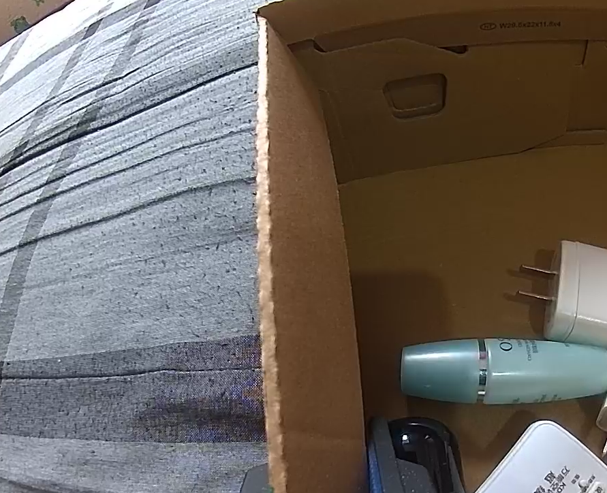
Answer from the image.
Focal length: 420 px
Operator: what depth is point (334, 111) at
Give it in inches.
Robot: 7.7in.
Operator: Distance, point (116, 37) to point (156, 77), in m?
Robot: Looks like 0.205m.
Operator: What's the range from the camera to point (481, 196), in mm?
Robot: About 206mm.
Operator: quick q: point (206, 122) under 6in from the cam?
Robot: no
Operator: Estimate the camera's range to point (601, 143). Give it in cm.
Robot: 20.3cm.
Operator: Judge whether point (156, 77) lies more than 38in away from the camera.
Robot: no
